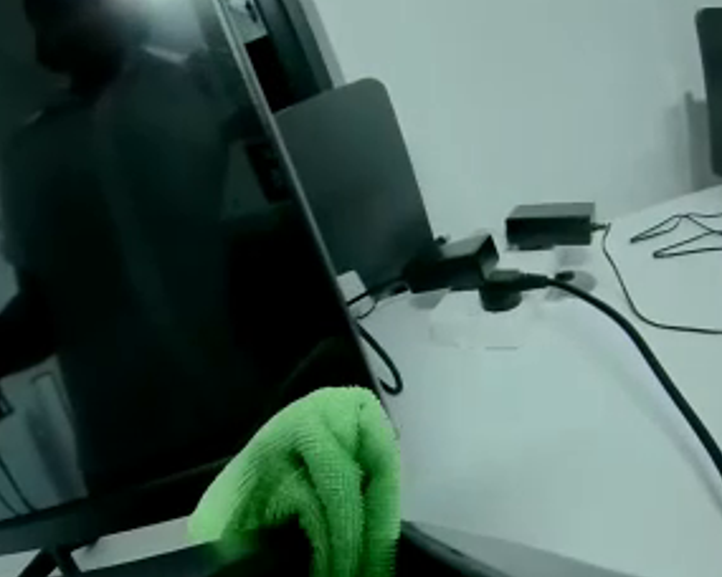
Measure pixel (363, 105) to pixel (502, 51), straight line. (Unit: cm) 22.0 cm
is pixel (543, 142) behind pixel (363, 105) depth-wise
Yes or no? yes
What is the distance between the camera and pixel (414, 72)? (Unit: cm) 45.9 cm
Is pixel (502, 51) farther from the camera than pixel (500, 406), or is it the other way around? pixel (502, 51)
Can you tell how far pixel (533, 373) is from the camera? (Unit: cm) 28.2 cm
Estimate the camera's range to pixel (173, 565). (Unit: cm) 5.6 cm
